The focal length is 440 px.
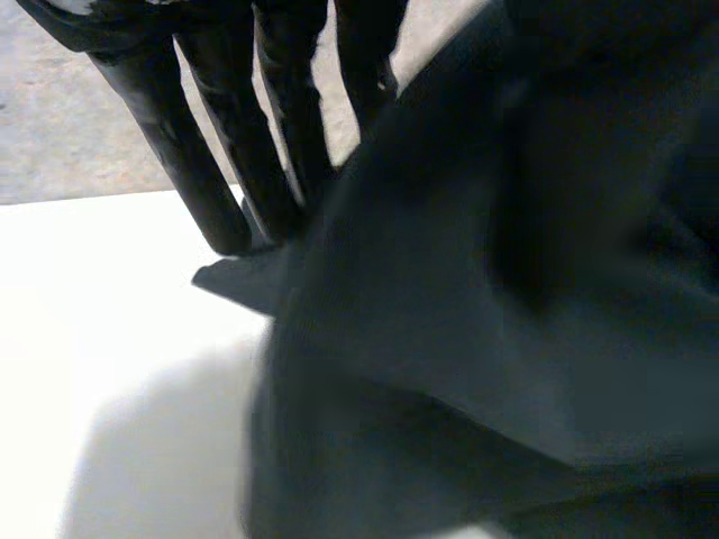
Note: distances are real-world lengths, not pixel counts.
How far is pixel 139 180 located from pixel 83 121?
81mm

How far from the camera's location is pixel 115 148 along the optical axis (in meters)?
0.498

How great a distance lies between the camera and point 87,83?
1.522 ft

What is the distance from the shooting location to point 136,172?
20.31 inches

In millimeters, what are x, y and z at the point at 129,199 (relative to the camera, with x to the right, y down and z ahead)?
(-269, -86, 511)

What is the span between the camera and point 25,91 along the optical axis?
44.5cm

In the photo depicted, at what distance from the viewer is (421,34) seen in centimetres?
60.3

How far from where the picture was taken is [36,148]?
465mm

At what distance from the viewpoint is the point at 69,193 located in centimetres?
49.4

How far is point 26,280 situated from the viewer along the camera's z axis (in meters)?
0.371

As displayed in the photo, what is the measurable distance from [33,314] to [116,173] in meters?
0.224

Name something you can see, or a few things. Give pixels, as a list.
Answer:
- shorts [506, 292]

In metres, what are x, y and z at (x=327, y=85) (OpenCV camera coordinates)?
(-0.043, -0.245, 0.574)

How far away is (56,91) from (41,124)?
0.125ft
